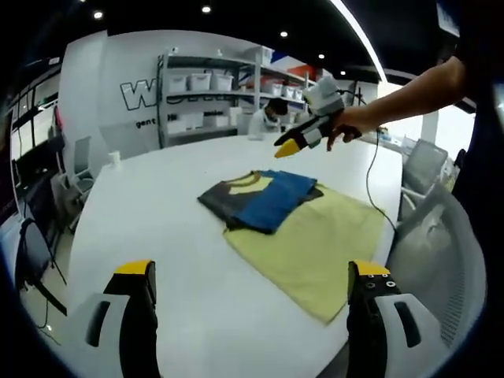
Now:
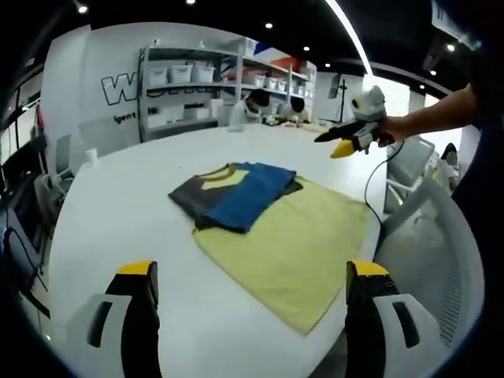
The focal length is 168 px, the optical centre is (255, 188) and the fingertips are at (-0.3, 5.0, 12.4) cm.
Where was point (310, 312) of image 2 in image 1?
[331, 304]
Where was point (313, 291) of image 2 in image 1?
[333, 286]
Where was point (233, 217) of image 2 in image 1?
[260, 220]
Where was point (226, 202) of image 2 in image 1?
[253, 206]
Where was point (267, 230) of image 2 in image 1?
[291, 232]
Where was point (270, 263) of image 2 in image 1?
[295, 261]
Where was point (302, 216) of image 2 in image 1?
[323, 221]
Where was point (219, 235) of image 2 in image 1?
[248, 236]
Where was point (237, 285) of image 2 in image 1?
[265, 280]
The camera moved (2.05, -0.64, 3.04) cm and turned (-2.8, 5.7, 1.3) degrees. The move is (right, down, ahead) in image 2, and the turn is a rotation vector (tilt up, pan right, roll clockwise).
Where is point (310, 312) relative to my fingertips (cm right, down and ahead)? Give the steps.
Match in image 1: (331, 304)
Lens distortion: large, but it mostly cancels out here
Corrected for the turn = (331, 304) rotated by (2.8, -5.7, -1.3) degrees = (312, 287)
Parallax in y = 287 - 312 = -25 px
Pixels from centre = 287 - 188 = 99 px
Depth = (focal length * move down - pixels from centre * move ahead) / parallax = (168 * (-0.64) - 99 * 3.04) / (-25) = (-107.52 - 300.96) / (-25) = -408.48 / (-25) = 16.3 cm
Right of the camera ≈ 7.2 cm
Down from the camera ≈ 16.0 cm
Offset = (right, down, depth) - fingertips = (7.2, 16.0, 16.3) - (-0.3, 5.0, 12.4) = (7.5, 11.0, 3.9) cm
Would the fingertips close on that exact spot? no
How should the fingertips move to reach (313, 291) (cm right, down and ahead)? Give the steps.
Match in image 1: (333, 286)
Lens distortion: too large to triangulate
Estimated depth ≈ 18.9 cm
Right of the camera ≈ 8.0 cm
Down from the camera ≈ 14.3 cm
Offset = (right, down, depth) - fingertips = (8.0, 14.3, 18.9) - (-0.3, 5.0, 12.4) = (8.3, 9.3, 6.5) cm
Would the fingertips close on that exact spot? no
